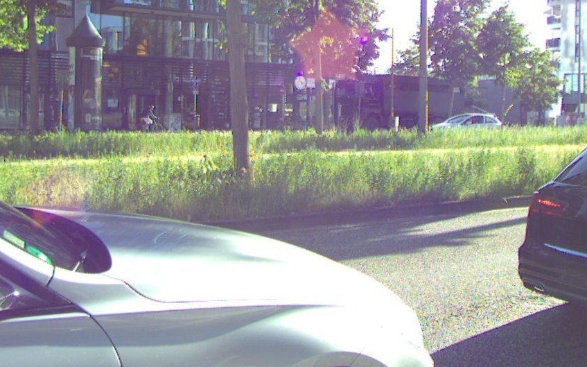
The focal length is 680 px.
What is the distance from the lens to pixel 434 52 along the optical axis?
44325 millimetres

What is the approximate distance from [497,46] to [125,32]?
3580 cm

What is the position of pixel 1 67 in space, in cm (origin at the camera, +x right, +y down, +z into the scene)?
(-1855, -698, 4125)

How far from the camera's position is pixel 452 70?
43.4m

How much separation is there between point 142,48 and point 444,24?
2168cm

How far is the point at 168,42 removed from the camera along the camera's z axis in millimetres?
47800

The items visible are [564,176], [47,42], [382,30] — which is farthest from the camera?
[47,42]

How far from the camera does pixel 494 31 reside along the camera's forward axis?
92.5 feet

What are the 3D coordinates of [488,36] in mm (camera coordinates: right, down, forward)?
(7956, -5836, 28450)

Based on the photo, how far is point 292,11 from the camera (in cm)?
2543

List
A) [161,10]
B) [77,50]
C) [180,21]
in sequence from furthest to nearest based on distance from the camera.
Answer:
[180,21] > [161,10] > [77,50]

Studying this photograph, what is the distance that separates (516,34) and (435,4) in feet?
50.3

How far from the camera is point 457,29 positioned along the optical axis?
140 ft

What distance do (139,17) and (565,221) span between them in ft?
165

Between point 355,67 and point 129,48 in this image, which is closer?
point 355,67

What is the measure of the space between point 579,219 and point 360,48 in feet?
117

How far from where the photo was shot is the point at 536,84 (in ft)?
165

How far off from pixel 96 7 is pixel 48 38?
401 cm

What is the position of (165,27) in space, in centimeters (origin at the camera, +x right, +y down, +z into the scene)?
(-920, -1073, 4749)

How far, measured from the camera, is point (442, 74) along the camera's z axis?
144 ft

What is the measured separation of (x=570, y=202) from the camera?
16.8ft

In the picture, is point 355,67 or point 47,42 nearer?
point 355,67

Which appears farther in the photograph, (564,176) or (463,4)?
(463,4)
